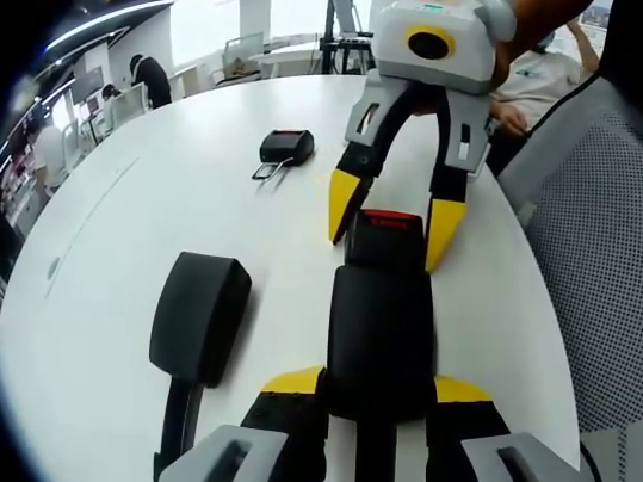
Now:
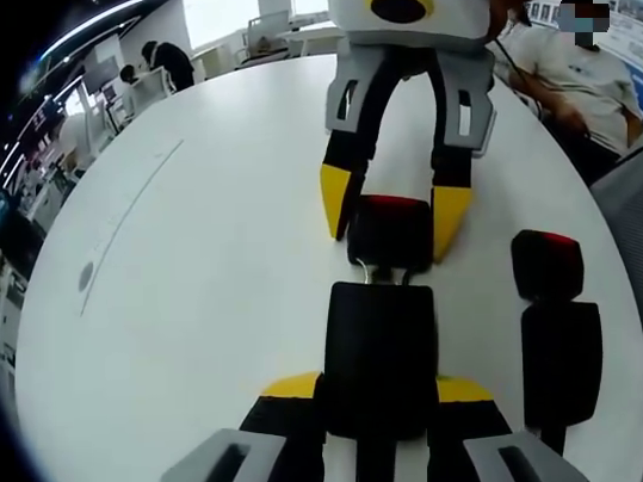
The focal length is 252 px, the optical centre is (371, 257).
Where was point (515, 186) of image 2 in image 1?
[390, 173]
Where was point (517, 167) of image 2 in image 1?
[401, 158]
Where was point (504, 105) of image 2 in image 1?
hidden
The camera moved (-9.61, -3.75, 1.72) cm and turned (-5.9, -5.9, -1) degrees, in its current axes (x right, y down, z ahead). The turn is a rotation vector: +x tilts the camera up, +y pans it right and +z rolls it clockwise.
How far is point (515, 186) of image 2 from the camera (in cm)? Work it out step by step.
In image 1: (390, 173)
Lens distortion: too large to triangulate
Estimated depth ≈ 21.1 cm
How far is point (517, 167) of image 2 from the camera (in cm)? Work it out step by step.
In image 1: (401, 158)
Lens distortion: too large to triangulate
Estimated depth ≈ 22.9 cm
